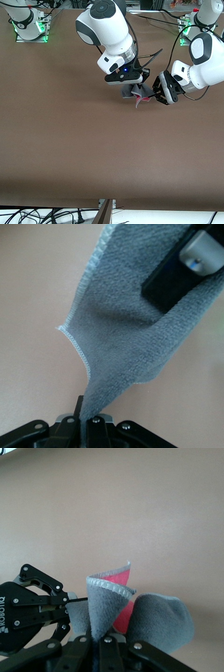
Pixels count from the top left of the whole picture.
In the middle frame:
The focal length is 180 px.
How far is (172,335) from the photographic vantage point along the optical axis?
10.4 centimetres

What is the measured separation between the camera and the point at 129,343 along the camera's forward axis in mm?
126

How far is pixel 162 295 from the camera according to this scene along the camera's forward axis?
107mm

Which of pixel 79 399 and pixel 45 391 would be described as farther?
pixel 45 391

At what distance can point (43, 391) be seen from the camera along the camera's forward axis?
1.108ft

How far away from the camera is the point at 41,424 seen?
0.107m

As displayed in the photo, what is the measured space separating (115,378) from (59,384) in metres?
0.270

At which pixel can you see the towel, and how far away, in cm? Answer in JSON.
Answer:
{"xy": [135, 317], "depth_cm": 12.1}

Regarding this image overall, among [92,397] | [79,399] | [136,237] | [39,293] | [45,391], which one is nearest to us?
[136,237]

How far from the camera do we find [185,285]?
3.99 inches

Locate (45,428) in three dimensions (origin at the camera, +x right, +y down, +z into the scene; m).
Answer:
(-0.040, 0.056, 0.105)

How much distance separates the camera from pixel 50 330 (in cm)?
40.1

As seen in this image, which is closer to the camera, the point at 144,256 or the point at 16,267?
the point at 144,256

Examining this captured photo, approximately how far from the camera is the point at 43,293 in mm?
439

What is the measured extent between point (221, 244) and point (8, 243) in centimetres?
56.0

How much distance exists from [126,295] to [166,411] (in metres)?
0.370

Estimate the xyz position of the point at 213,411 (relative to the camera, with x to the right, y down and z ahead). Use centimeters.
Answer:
(24.4, 18.2, 45.1)

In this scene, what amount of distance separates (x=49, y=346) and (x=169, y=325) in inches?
12.84
